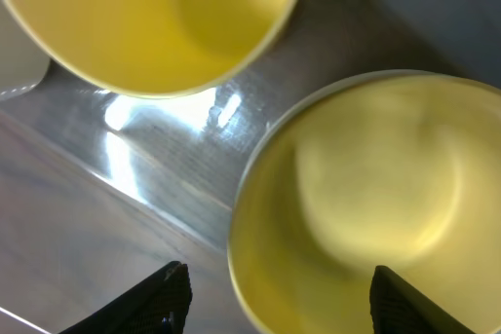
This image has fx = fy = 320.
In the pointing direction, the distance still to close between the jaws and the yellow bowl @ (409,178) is 6.7 centimetres.
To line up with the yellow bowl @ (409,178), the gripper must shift right.
